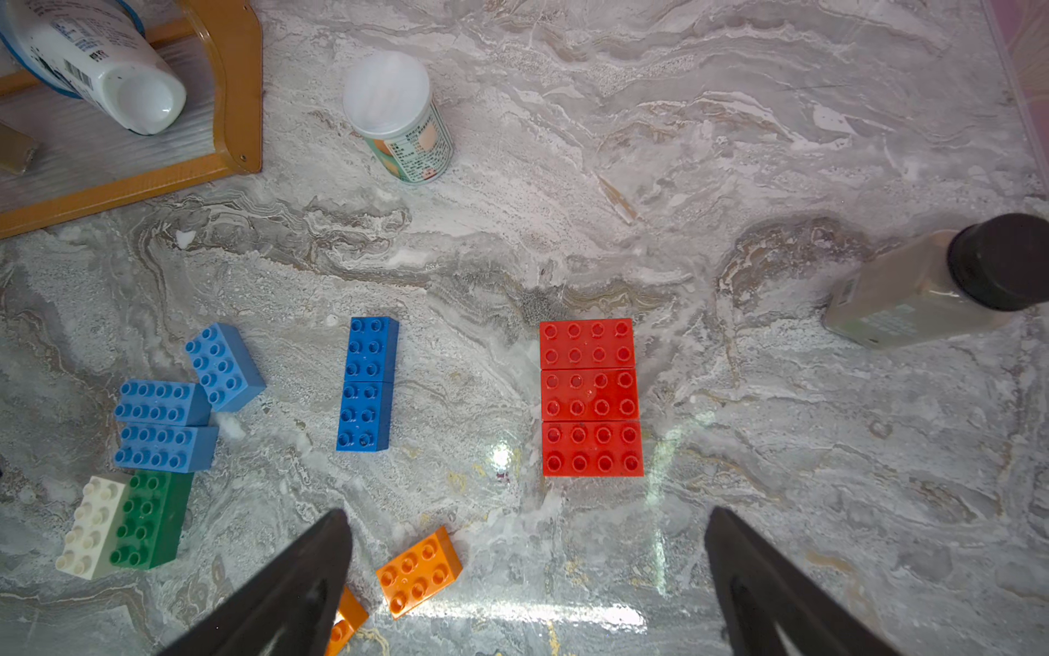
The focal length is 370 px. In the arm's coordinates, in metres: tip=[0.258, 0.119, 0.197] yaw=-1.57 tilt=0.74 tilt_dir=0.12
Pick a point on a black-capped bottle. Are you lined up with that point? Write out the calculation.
Black-capped bottle: at (930, 288)
Going straight down, the gripper lands at: (551, 473)
Error right in the picture ≈ 0.201 m
Error up in the picture ≈ 0.093 m
Picture right, in the arm's axes = (cos(yaw), sin(yaw)) = (cos(-1.57), sin(-1.57)) = (0.001, -1.000)
Picture up, in the arm's axes = (-sin(yaw), cos(yaw)) = (1.000, 0.001)
Move = error right * picture right + error up * picture up = 0.201 * (0.001, -1.000) + 0.093 * (1.000, 0.001) = (0.093, -0.201) m
Goal = tip + move = (0.258, 0.119) + (0.093, -0.201) = (0.351, -0.082) m
Distance to move = sqrt(0.093^2 + (-0.201)^2) = 0.221 m
Lined up (within 0.02 m)? 0.221 >= 0.02, so no
